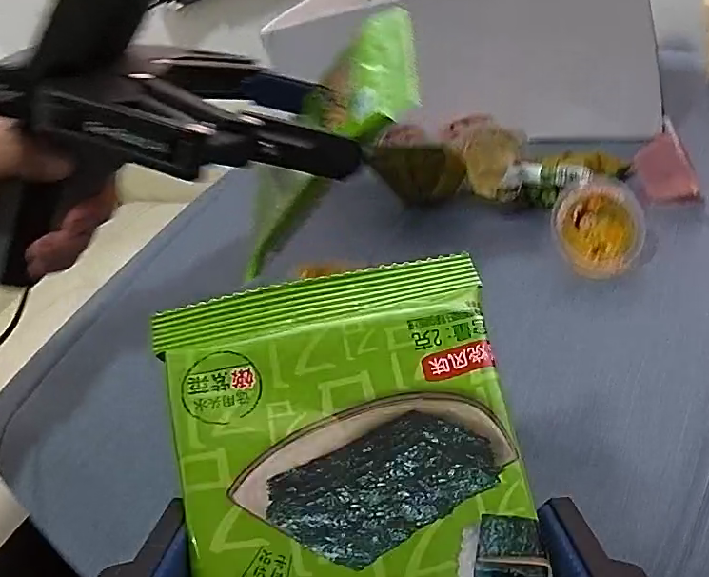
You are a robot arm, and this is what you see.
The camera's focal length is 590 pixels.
From the viewpoint of this photo, the surface at (196, 260) is 422 millimeters away.
The surface at (350, 109) sits 231 millimeters from the camera.
Looking through the camera, the surface at (550, 134) is about 386 millimeters away.
The Euclidean distance from the surface at (381, 524) to the surface at (296, 1) measures 884 millimeters.
The range from the camera to the surface at (296, 1) is 829 millimeters.
The distance between the camera and the surface at (381, 524) comes out to 99 millimeters.
